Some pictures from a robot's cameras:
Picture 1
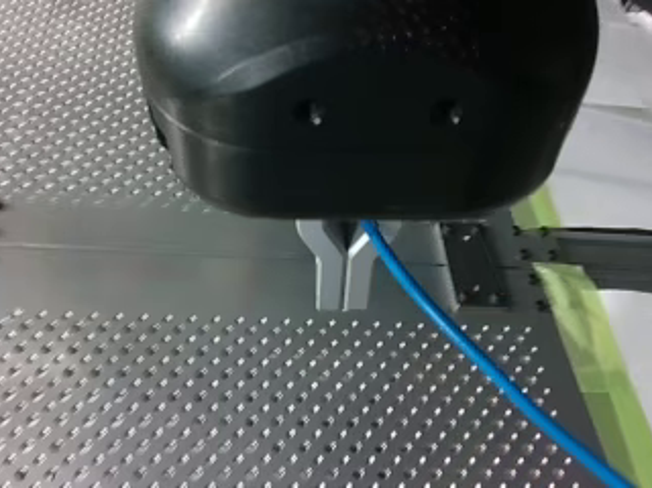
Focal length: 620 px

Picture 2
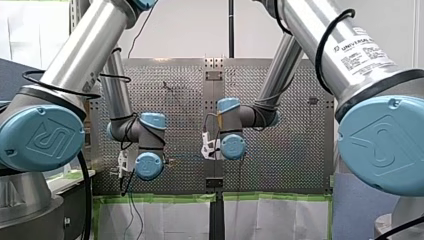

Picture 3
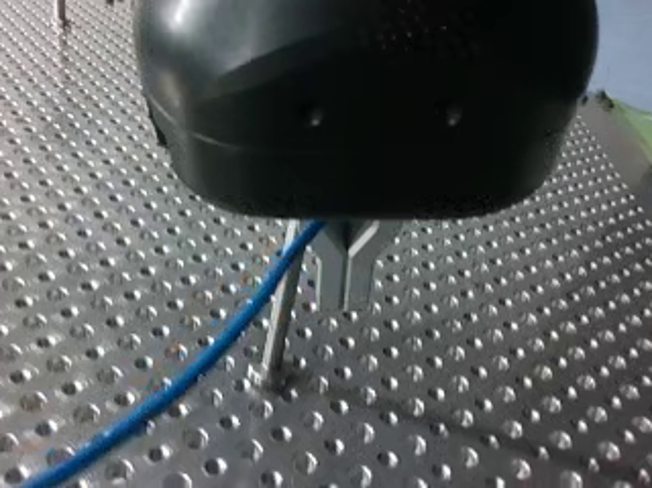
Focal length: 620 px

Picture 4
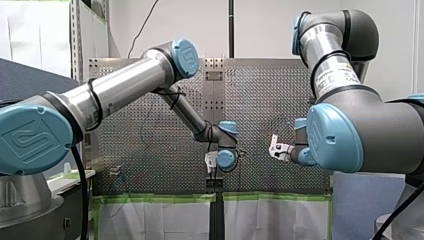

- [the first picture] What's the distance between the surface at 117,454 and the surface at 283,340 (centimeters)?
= 15.8
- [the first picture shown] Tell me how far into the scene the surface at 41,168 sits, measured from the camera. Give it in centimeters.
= 58.9
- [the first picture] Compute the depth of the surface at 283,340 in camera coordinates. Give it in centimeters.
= 51.9
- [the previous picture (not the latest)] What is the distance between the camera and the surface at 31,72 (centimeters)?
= 47.9
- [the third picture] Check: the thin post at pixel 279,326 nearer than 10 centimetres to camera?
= Nope.
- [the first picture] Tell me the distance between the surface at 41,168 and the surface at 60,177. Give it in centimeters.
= 2.3
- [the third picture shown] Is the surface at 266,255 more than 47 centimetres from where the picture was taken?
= Nope.
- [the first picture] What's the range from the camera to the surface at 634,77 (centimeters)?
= 85.9
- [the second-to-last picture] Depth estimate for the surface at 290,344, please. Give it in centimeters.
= 26.9
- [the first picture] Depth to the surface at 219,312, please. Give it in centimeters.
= 52.5
